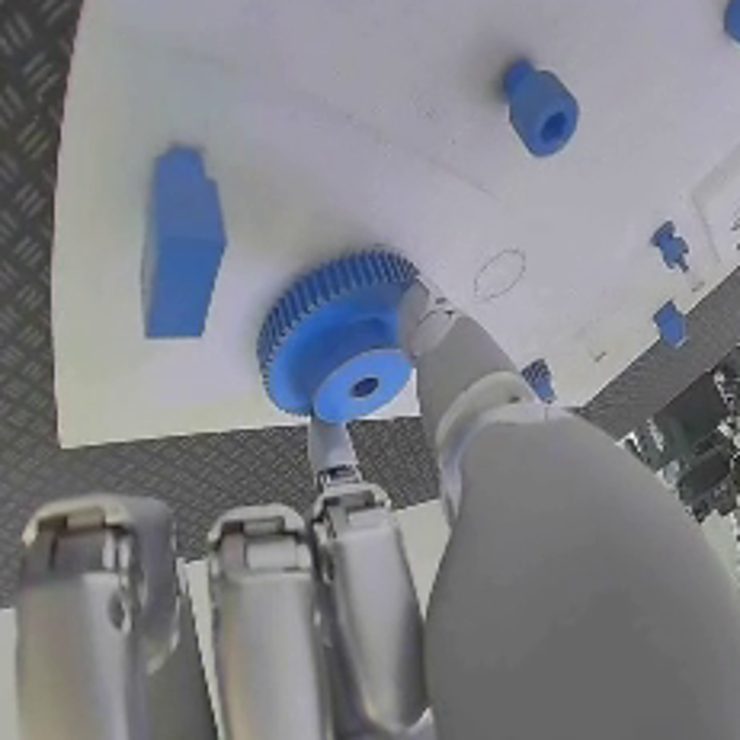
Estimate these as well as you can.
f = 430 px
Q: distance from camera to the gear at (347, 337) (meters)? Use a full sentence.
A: The gear at (347, 337) has a depth from the camera of 0.133 meters.
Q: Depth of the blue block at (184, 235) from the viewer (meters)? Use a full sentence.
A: From the viewpoint of this photo, the blue block at (184, 235) is 0.075 meters away.
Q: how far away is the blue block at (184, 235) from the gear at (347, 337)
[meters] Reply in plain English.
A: Straight-line distance, the gear at (347, 337) to the blue block at (184, 235): 0.065 meters.
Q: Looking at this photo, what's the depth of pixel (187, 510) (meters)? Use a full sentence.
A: Relative to the camera, pixel (187, 510) sits at a depth of 0.232 meters.
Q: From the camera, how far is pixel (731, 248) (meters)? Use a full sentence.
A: Pixel (731, 248) has a depth from the camera of 0.217 meters.
